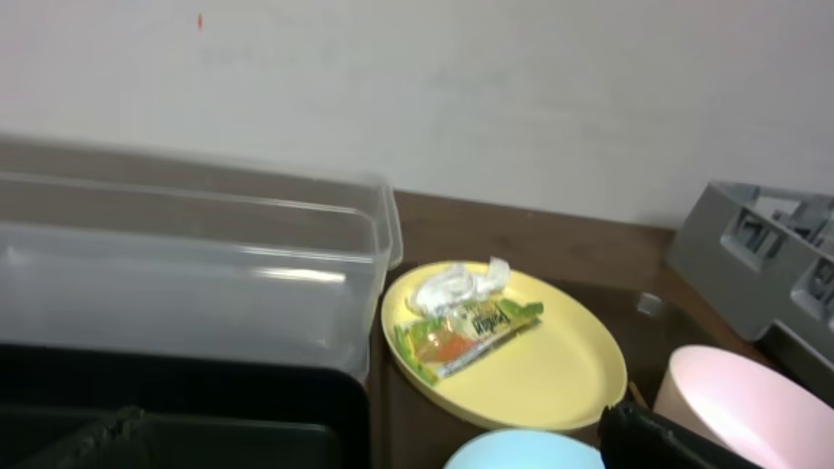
How far are you from the round yellow plate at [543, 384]? Measure from the fingertips. Answer: about 28.2cm
